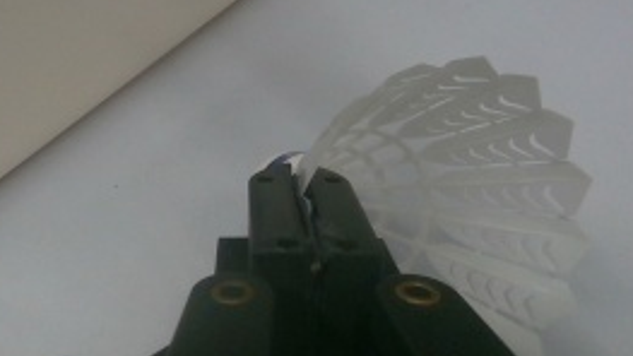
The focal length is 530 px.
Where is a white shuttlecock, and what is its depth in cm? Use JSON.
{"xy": [465, 193], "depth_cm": 15.8}
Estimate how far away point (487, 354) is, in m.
0.061
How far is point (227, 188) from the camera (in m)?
0.188
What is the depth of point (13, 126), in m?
0.172
